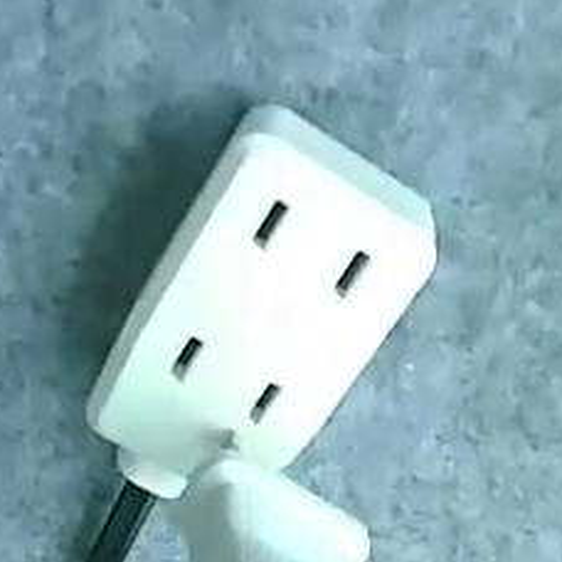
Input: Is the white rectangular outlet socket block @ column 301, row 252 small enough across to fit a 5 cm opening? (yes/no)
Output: Yes.
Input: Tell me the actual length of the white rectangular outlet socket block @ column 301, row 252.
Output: 5.6 cm.
